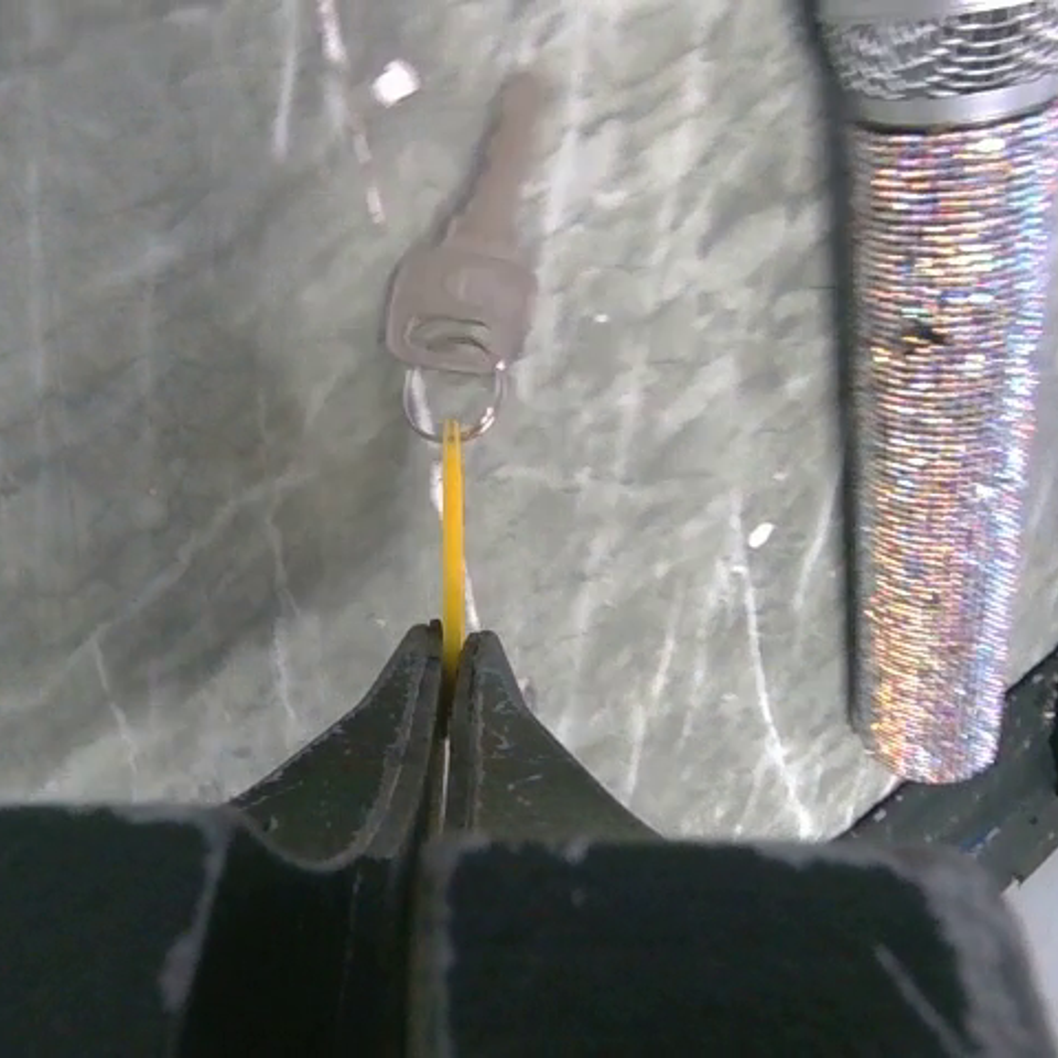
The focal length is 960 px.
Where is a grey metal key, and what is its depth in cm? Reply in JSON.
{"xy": [463, 285], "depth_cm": 16.9}
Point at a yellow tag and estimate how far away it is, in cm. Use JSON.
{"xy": [450, 428], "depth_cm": 17.3}
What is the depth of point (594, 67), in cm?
17.0
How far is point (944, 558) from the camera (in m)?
0.24
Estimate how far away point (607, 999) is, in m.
0.03
